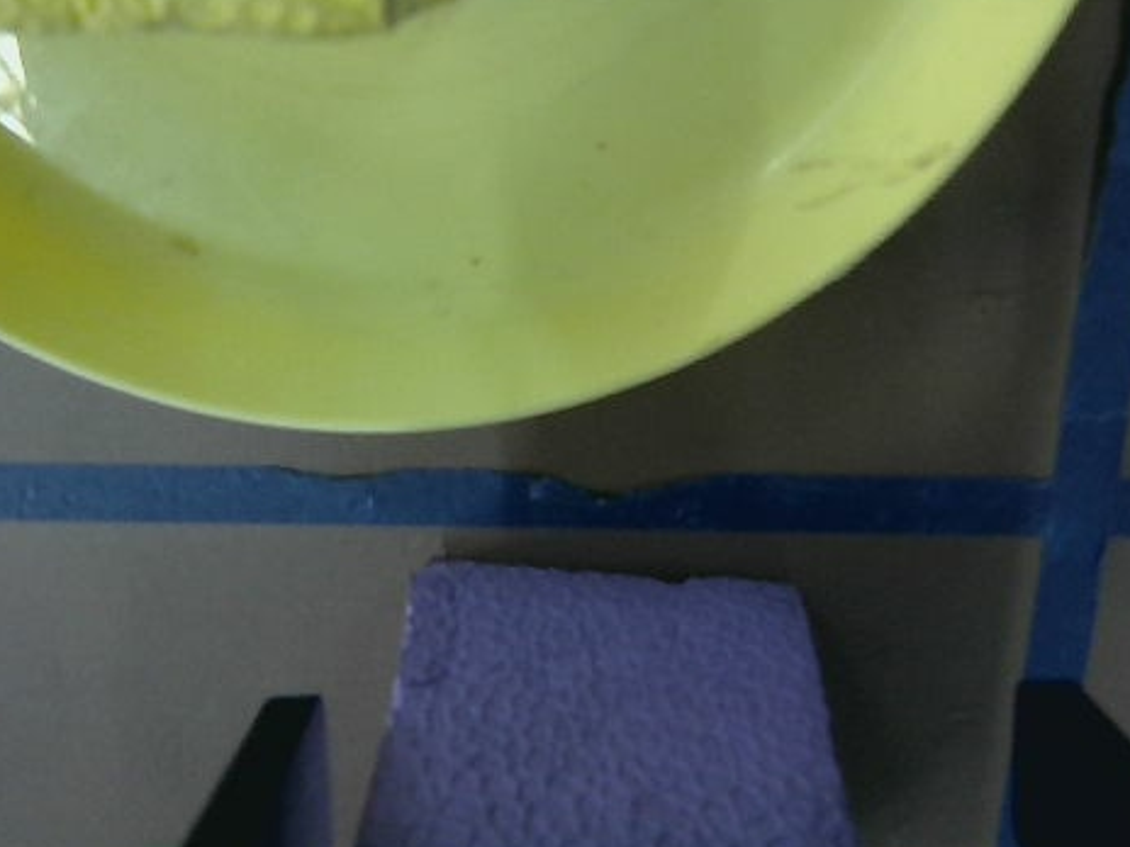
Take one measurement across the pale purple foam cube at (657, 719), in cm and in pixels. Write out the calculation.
Real span ≈ 5.6 cm
Endpoints: (390, 719), (829, 719)
Apparent span = 829 - 390 = 439 px
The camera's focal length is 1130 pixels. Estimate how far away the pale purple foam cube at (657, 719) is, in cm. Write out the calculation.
Distance = focal length * real span / apparent span = 1130 * 5.6 / 439 = 14.4 cm
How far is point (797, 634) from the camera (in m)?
0.16
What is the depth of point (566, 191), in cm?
15.1
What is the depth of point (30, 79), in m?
0.15
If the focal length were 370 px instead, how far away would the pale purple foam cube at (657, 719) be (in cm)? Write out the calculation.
Distance = focal length * real span / apparent span = 370 * 5.6 / 439 = 4.7 cm
